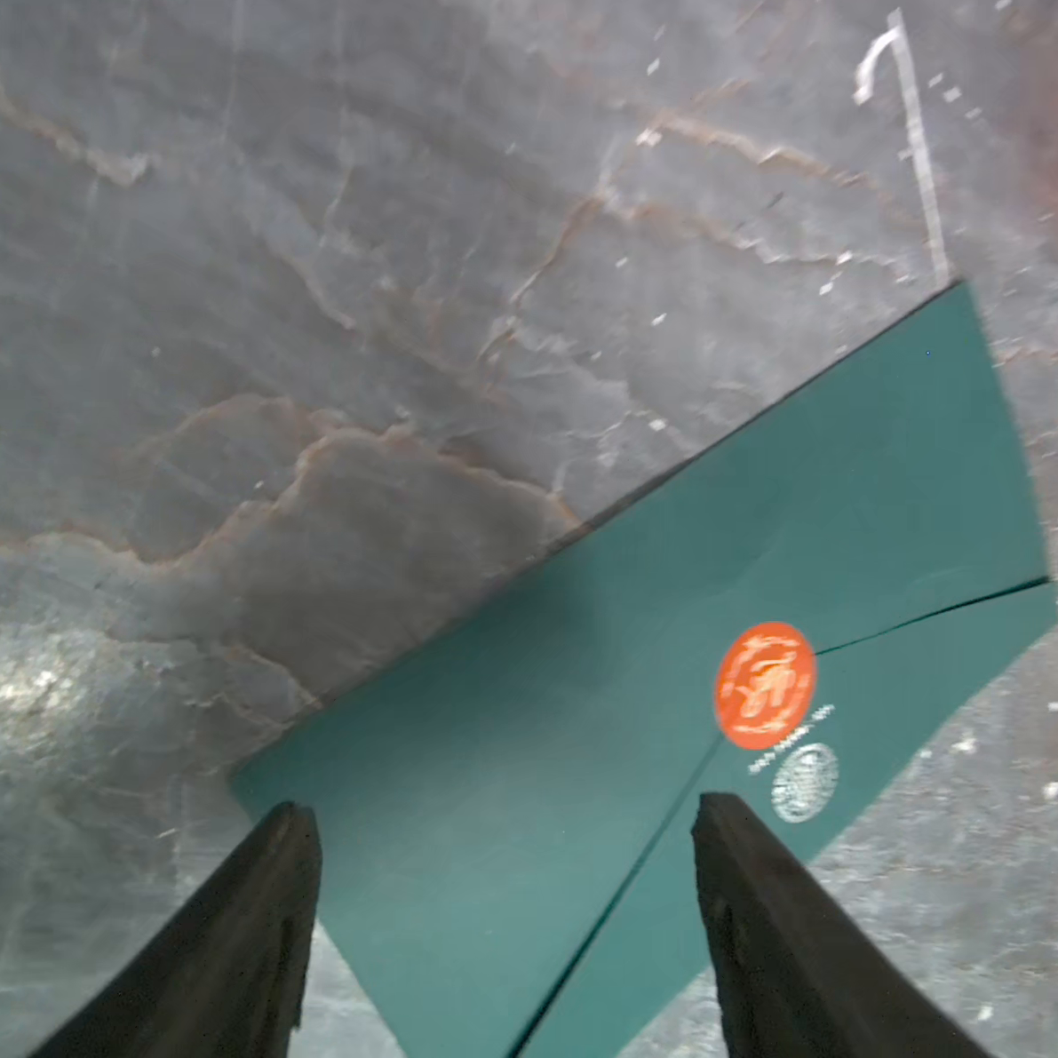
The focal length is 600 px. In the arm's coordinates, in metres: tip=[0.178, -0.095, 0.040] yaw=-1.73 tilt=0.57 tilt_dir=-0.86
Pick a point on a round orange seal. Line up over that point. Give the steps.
Round orange seal: pixel (766, 682)
Going straight down, the gripper lands at: (448, 756)
Gap right in the picture ≈ 0.084 m
Gap up in the picture ≈ 0.004 m
Picture right, in the arm's axes = (cos(yaw), sin(yaw)) = (cos(-1.73), sin(-1.73)) = (-0.159, -0.987)
Picture up, in the arm's axes = (-sin(yaw), cos(yaw)) = (0.987, -0.159)
Move = gap right × picture right + gap up × picture up = 0.084 × (-0.159, -0.987) + 0.004 × (0.987, -0.159) = (-0.009, -0.084) m
Target = tip + move = (0.178, -0.095) + (-0.009, -0.084) = (0.169, -0.179) m
Distance to move = √((-0.009)² + (-0.084)²) = 0.084 m
Lined up to begin with (within 0.02 m)? 0.084 ≥ 0.02, so no
